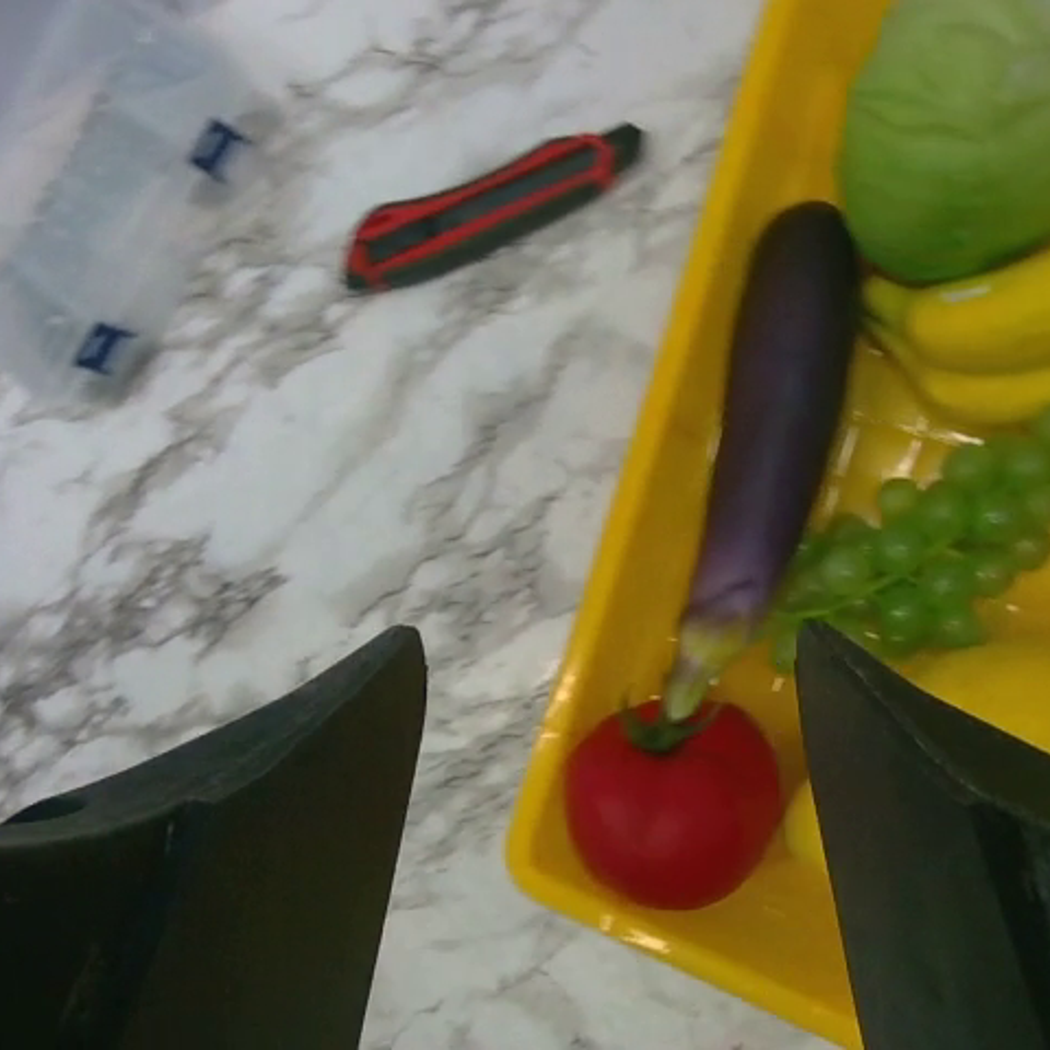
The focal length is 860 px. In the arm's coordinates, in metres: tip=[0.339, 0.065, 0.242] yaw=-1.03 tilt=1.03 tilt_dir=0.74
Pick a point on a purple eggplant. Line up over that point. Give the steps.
Purple eggplant: at (799, 311)
Going straight down, the gripper lands at: (799, 638)
Gap right in the image ≈ 0.012 m
Gap up in the image ≈ 0.121 m
Image right, in the arm's axes = (cos(yaw), sin(yaw)) = (cos(-1.03), sin(-1.03)) = (0.515, -0.857)
Image up, in the arm's axes = (-sin(yaw), cos(yaw)) = (0.857, 0.515)
Move = gap right * image right + gap up * image up = 0.012 * (0.515, -0.857) + 0.121 * (0.857, 0.515) = (0.110, 0.052) m
Goal = tip + move = (0.339, 0.065) + (0.110, 0.052) = (0.449, 0.117) m
Distance to move = sqrt(0.110^2 + 0.052^2) = 0.122 m
Lined up before moving (within 0.02 m)? 0.122 >= 0.02, so no
